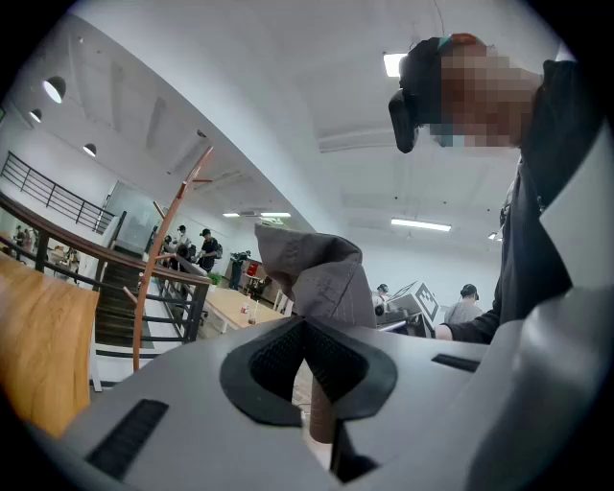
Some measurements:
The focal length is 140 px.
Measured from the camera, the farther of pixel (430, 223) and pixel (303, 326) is pixel (430, 223).
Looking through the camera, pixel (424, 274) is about 9.3 ft away.
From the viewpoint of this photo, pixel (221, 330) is 6.5 ft away.
